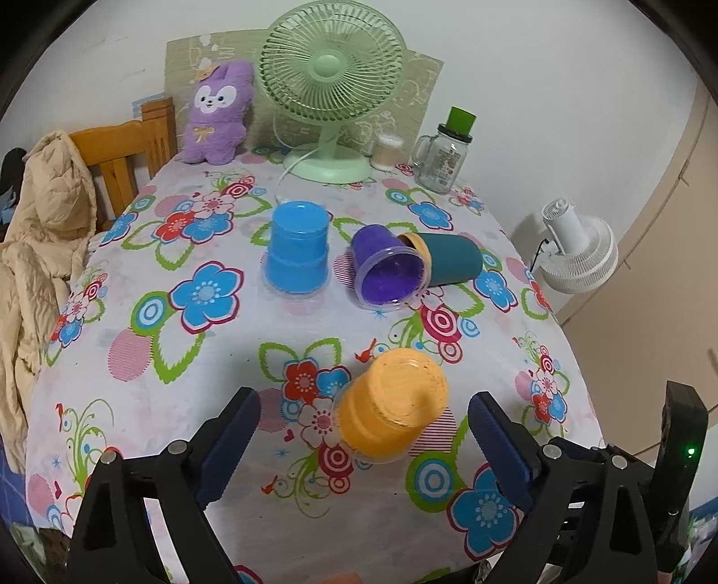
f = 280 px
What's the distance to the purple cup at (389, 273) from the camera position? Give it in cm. roughly 31.1 centimetres
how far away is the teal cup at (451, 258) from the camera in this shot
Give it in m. roughly 0.303 metres
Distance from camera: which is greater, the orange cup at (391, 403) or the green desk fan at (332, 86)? the green desk fan
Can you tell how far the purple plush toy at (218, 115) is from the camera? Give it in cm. roughly 35.5 centimetres
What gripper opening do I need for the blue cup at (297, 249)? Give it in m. roughly 0.058 metres
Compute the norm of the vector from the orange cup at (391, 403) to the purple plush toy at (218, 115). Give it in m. roughly 0.538 metres
